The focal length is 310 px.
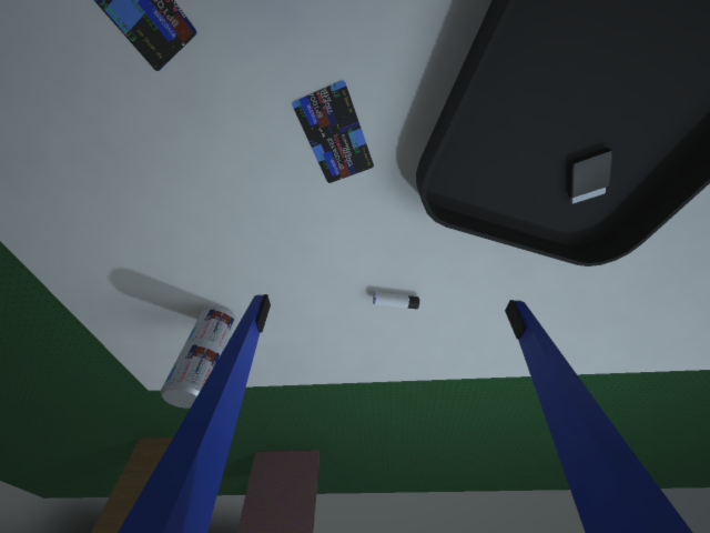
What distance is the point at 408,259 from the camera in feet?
1.328

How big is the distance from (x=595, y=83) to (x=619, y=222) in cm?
17.4

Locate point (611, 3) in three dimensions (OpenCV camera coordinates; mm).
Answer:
(200, -204, 239)

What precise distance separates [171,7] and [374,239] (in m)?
0.280

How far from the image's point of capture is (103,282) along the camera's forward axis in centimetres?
43.6

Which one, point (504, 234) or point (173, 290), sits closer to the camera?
point (504, 234)

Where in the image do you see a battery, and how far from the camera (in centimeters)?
(396,300), 43.2 centimeters

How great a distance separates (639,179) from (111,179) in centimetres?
57.3

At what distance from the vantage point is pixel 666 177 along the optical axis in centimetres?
32.8

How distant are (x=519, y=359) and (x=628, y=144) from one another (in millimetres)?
374

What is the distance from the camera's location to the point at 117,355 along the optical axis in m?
0.549

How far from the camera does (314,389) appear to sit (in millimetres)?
2237

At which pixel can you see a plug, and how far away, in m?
(589,174), 0.317 m

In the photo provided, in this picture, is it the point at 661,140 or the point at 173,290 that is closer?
the point at 661,140

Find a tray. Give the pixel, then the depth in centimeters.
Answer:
(567,112), 28.9 centimeters

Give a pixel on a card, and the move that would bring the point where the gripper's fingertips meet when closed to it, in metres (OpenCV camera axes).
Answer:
[334, 131], offset (-0.034, -0.148, 0.173)

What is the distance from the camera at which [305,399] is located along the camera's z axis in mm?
2332

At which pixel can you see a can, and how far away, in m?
(199, 356), 0.394 m

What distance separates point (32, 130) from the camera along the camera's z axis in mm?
305

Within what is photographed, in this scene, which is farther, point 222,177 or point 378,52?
point 222,177

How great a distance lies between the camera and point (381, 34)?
0.837ft

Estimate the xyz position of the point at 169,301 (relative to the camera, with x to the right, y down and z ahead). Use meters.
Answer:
(-0.278, 0.052, 0.459)
